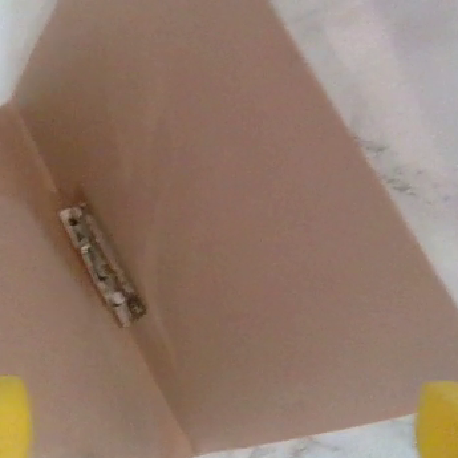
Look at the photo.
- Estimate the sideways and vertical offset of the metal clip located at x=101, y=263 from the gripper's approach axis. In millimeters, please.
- left by 86 millimeters; down by 119 millimeters
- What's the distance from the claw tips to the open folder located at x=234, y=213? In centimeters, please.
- 19.4 centimeters
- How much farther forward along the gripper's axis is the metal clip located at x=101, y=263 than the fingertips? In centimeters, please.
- 24.5 centimeters
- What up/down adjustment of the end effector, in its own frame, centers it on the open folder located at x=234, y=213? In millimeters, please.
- down by 51 millimeters
